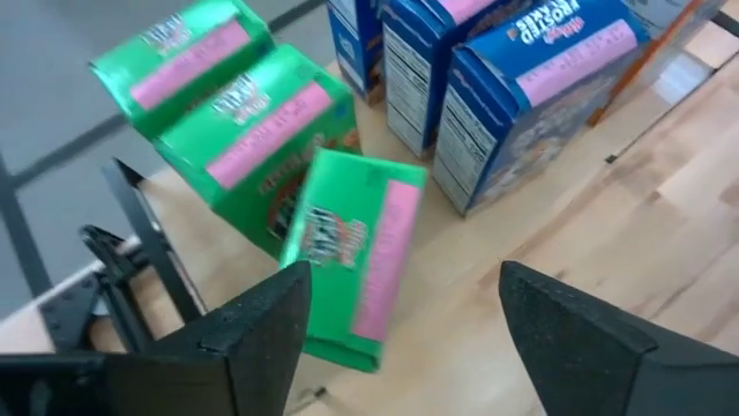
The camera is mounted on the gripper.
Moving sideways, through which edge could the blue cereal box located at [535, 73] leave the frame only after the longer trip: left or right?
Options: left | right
left
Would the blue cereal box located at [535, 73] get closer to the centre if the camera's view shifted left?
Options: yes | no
no
